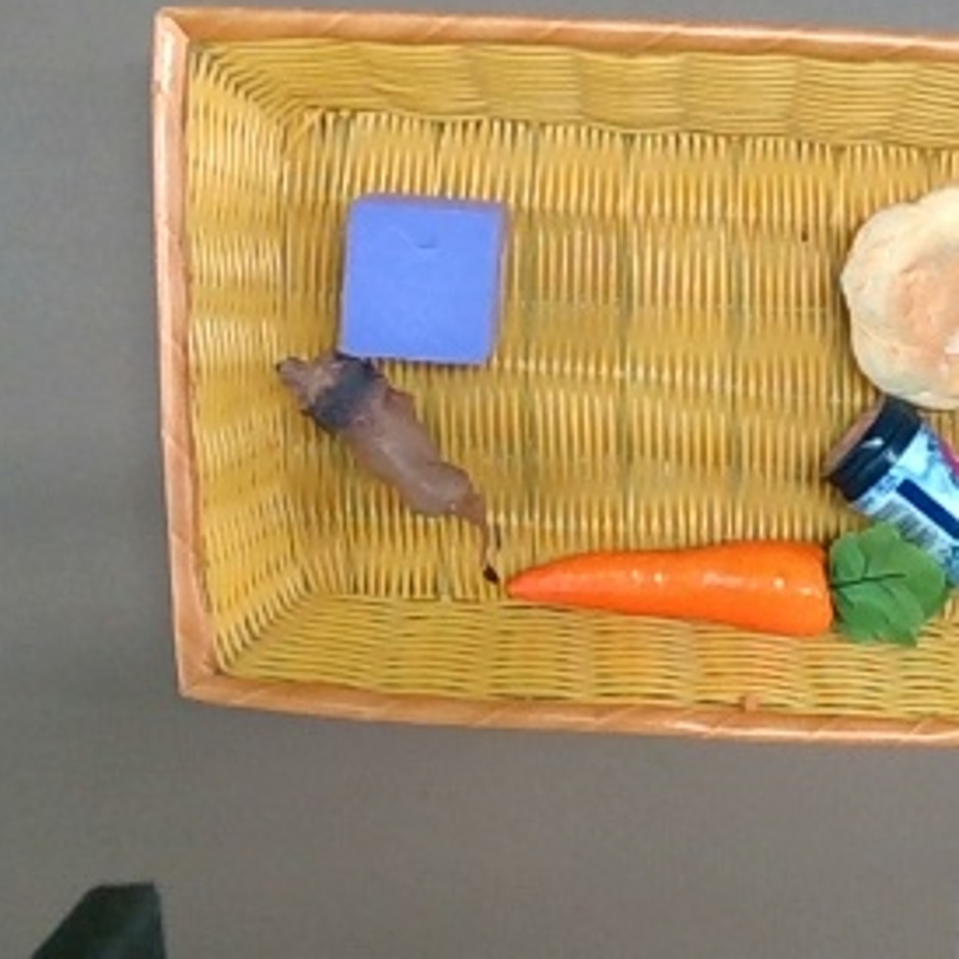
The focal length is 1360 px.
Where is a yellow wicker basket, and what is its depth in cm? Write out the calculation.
Location: (687, 173)
Edges: (631, 729), (656, 26)
Size in the image = √((656 - 631)² + (729 - 26)²) = 703 px
Actual size ≈ 28.2 cm
Distance = focal length × actual size / size in the image = 1360 × 28.2 / 703 = 54.6 cm
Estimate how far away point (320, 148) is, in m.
0.59
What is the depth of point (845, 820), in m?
0.62
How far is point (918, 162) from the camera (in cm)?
59.0
